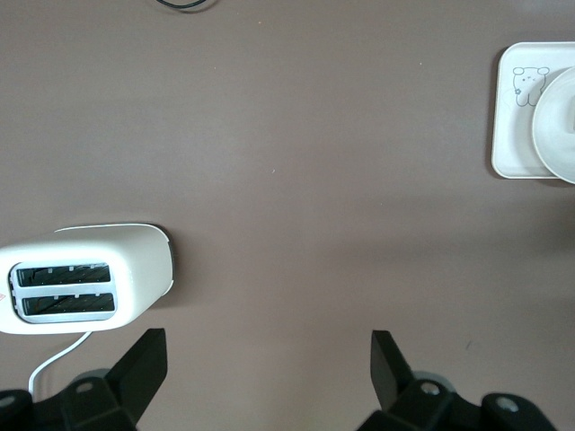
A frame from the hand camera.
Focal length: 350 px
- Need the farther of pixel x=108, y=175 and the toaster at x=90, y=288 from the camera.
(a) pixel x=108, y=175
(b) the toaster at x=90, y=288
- a
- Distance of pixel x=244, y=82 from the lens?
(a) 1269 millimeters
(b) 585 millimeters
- b
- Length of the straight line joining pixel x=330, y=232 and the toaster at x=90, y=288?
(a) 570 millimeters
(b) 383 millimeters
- b
